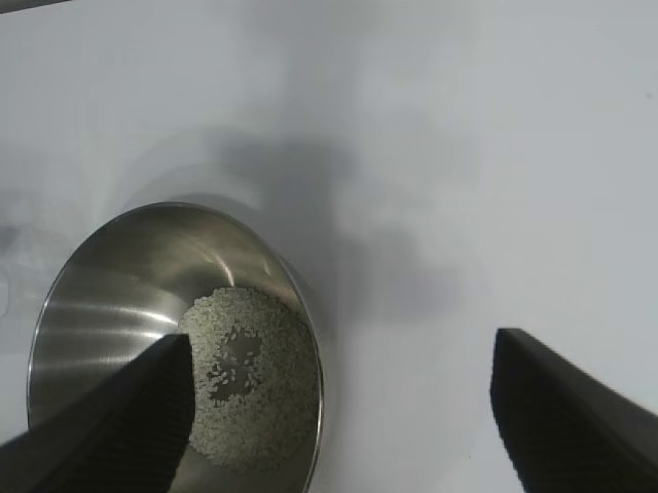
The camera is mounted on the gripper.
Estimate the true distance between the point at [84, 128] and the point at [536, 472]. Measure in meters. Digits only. 0.453
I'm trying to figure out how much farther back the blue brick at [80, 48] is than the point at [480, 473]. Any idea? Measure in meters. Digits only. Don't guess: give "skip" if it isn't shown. skip
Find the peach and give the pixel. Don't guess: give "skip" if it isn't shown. skip
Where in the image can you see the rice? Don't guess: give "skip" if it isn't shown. [252, 390]
